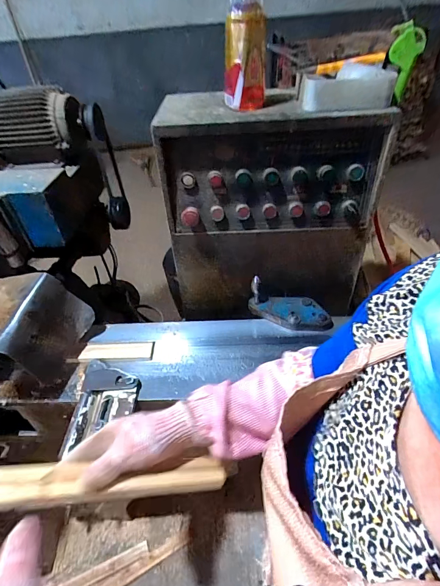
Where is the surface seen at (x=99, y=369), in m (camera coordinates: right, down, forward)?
(-0.261, 0.165, 0.739)

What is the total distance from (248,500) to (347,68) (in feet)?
4.30

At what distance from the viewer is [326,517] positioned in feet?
0.82

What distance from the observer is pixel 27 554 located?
0.28 meters

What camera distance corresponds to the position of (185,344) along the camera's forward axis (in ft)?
2.57

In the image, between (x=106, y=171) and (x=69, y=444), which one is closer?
(x=69, y=444)

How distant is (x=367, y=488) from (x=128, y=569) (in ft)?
4.04

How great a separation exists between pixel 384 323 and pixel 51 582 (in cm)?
139.9

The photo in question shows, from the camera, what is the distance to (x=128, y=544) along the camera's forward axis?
1157mm

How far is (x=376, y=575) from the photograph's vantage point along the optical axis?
0.635 ft

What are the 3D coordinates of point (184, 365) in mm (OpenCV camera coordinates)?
(-79, 159, 754)

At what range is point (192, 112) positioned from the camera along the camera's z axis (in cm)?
62.7

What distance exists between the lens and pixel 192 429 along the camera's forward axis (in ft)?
1.40

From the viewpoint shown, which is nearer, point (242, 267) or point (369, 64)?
point (369, 64)

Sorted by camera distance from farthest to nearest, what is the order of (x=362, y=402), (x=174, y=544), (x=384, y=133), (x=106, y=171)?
(x=174, y=544) > (x=106, y=171) > (x=384, y=133) > (x=362, y=402)

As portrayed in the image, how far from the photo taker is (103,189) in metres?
1.05

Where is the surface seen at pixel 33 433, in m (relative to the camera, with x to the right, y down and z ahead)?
(-0.443, 0.335, 0.815)

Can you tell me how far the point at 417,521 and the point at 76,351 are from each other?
0.74 meters

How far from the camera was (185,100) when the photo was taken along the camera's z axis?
68.1 cm

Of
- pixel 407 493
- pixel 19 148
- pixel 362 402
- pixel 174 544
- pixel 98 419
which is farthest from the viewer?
pixel 174 544

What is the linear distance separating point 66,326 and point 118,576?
905 mm

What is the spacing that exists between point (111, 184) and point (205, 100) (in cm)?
48.1

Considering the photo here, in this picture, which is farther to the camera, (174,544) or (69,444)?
(174,544)
